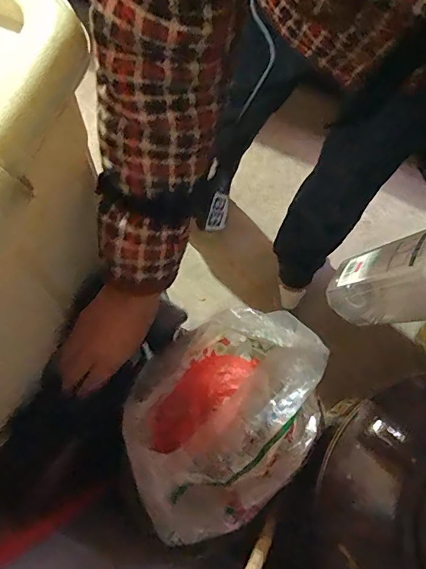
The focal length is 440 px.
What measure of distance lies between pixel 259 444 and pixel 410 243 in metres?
0.353

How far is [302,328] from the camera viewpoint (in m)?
0.630

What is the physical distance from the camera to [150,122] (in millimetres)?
350

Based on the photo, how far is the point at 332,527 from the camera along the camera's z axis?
0.632 meters

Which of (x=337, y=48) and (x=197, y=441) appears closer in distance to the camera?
(x=337, y=48)

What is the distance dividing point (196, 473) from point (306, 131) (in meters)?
0.992

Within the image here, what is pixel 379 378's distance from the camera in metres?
0.958

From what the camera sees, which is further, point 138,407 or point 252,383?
point 252,383

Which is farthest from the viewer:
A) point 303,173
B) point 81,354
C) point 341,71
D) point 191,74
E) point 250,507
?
point 303,173

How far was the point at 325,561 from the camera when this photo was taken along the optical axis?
60.7 centimetres

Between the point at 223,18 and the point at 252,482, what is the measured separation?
0.547 meters

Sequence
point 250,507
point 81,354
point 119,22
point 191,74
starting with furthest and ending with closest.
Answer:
point 250,507 → point 81,354 → point 191,74 → point 119,22

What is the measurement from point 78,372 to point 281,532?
403mm

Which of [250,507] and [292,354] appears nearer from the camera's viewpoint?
[250,507]

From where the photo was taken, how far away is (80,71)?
30.4 centimetres

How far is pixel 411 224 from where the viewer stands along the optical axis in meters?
1.198

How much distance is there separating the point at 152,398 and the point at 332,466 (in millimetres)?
286

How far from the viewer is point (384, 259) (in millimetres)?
439

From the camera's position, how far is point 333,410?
2.522 ft

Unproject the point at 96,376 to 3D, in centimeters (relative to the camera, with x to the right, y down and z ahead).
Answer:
(-12.5, 10.0, 48.5)

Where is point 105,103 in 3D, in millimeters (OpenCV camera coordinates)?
(-88, -147, 365)

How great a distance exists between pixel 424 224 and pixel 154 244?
1.028 meters

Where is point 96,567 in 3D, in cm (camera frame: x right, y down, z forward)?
(-14.2, 34.4, 54.7)
